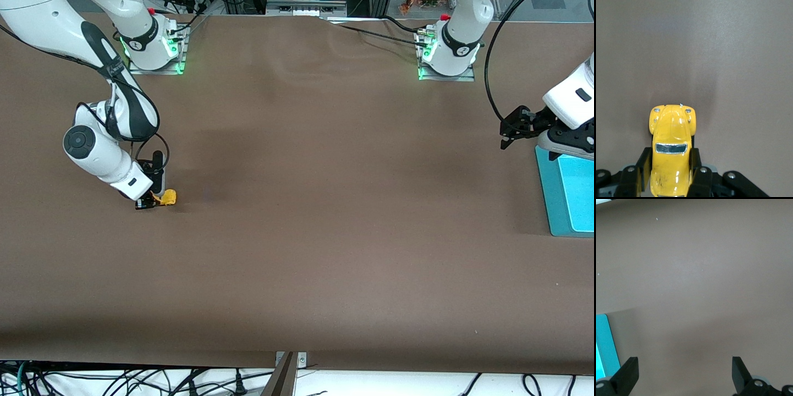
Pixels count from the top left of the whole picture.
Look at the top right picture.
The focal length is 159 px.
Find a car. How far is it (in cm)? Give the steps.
Pixel: (672, 141)
Edges: (652, 150), (691, 150)
Size in pixels = 691 - 652 = 39 px
Real size ≈ 3.6 cm
Depth = focal length · real size / size in pixels = 159 · 3.6 / 39 = 14.7 cm
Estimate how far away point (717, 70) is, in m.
0.17
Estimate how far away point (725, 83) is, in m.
0.17
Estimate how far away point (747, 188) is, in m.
0.10
